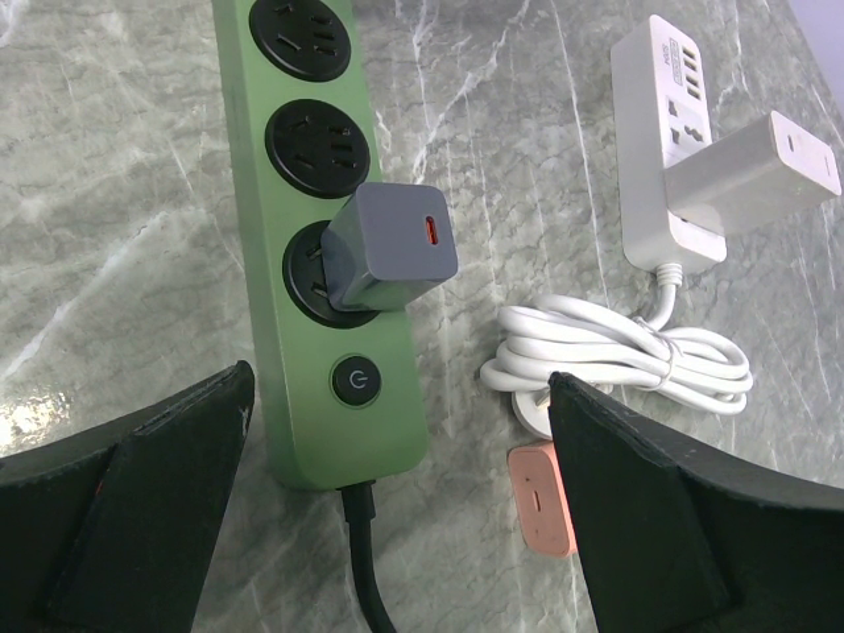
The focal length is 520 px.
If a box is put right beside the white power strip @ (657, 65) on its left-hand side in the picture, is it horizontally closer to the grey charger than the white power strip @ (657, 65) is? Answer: Yes.
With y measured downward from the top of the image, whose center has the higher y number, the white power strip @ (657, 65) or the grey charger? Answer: The grey charger.
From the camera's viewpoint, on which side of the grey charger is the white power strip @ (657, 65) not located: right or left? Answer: Left.
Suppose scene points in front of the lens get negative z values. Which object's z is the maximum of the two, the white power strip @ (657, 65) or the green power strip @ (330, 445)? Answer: The green power strip.
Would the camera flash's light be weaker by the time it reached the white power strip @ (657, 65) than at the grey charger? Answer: Yes.
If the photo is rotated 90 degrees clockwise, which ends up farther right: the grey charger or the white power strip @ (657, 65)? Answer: The white power strip.
